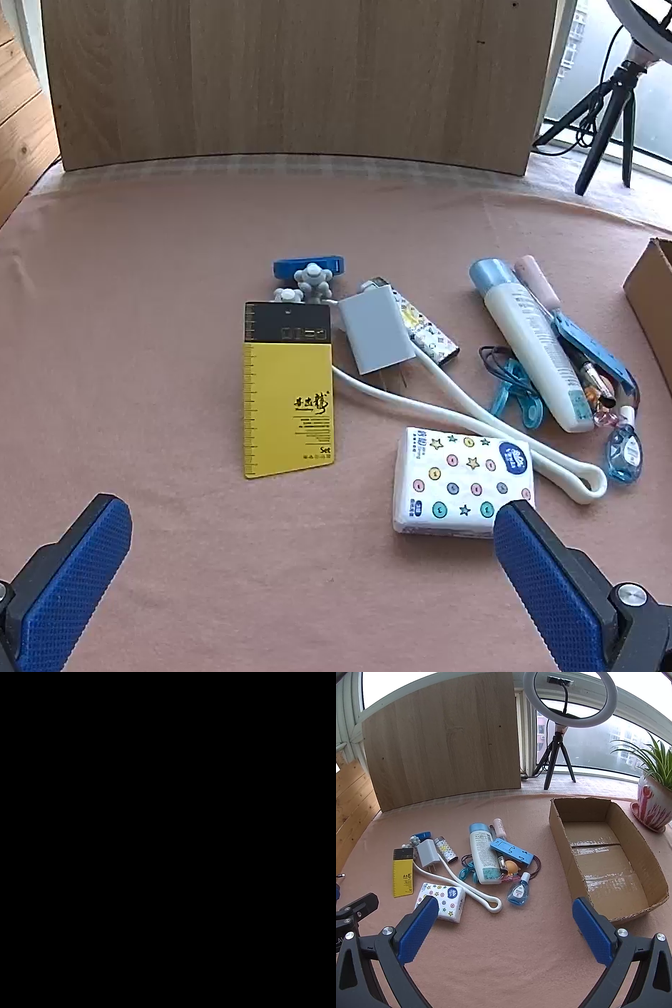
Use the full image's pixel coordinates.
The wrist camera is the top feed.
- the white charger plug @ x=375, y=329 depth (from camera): 26 cm
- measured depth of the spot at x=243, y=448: 23 cm
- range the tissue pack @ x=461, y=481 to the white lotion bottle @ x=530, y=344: 11 cm
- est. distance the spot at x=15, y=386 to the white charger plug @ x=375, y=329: 26 cm
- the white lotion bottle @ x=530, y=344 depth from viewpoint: 27 cm
